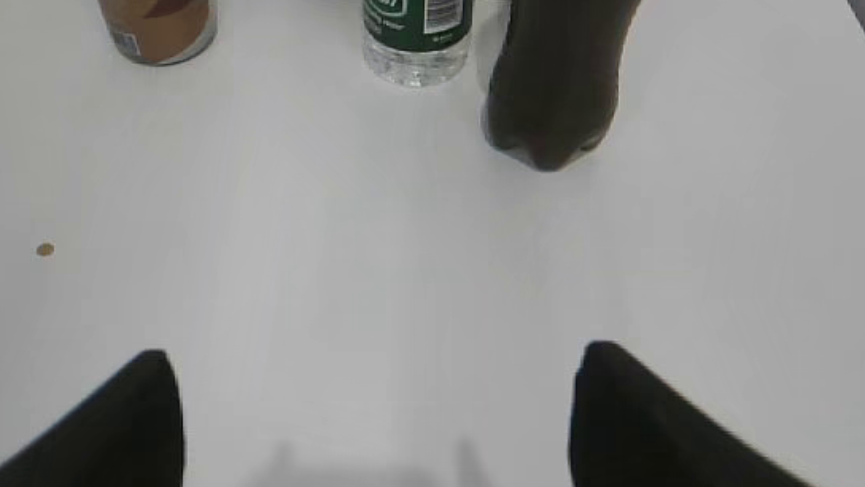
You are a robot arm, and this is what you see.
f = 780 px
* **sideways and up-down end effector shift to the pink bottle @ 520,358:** Not visible.
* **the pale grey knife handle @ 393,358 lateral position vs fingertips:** Not visible.
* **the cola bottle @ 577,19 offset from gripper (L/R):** Right 79 mm.
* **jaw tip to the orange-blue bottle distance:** No orange-blue bottle in this image.
